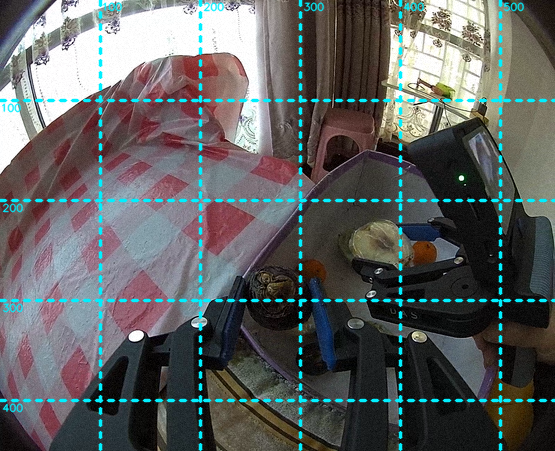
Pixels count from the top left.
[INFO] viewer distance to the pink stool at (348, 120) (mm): 962
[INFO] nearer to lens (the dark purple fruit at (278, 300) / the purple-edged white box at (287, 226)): dark purple fruit
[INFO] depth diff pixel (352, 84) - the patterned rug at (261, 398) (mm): 983
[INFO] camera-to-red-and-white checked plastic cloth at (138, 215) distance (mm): 222
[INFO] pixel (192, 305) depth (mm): 153
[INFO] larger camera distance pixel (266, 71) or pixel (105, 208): pixel (266, 71)
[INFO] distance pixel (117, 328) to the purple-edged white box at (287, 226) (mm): 187
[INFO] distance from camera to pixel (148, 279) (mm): 167
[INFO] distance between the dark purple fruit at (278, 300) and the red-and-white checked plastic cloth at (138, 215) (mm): 214
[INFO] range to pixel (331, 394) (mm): 181
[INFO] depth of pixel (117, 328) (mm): 133
